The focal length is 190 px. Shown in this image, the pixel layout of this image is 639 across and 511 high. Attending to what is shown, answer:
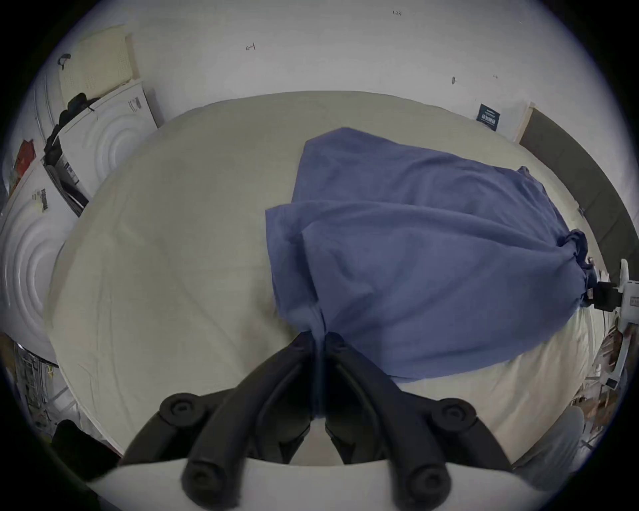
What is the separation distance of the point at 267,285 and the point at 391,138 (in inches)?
12.79

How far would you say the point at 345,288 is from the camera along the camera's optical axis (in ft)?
0.47

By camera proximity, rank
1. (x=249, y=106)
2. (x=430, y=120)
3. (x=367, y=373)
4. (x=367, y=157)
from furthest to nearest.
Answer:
(x=249, y=106) → (x=430, y=120) → (x=367, y=157) → (x=367, y=373)

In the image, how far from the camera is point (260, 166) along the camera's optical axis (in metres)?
0.23

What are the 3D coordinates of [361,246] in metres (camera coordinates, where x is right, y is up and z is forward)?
(0.037, 0.009, 0.165)

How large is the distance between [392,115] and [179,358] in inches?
24.34

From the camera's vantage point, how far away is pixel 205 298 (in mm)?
138

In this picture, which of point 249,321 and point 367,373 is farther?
point 249,321

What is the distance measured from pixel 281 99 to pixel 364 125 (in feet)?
1.36

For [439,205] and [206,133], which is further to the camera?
[206,133]

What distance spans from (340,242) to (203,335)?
0.14m

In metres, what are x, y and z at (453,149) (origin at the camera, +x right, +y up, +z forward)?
(0.281, 0.225, 0.290)

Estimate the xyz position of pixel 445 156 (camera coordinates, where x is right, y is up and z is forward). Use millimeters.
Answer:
(207, 164, 237)

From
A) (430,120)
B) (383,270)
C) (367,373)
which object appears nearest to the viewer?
(367,373)

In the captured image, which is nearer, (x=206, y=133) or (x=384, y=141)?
(x=384, y=141)

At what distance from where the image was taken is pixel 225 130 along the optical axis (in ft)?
1.11

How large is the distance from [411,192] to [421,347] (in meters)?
0.17

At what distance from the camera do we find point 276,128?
31.5 centimetres

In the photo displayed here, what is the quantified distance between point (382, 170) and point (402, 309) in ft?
0.56

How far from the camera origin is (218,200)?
0.20 metres

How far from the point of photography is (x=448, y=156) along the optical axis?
239 mm

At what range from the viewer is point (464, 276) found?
0.498ft

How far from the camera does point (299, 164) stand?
22.9cm
